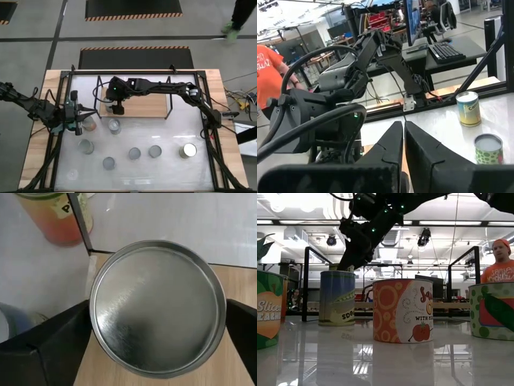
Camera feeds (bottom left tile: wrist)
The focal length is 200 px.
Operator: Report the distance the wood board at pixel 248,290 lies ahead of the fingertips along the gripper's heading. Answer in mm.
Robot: 96 millimetres
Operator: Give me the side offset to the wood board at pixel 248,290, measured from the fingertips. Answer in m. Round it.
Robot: Right by 0.10 metres
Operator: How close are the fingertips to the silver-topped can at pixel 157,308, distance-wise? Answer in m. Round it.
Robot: 0.01 metres
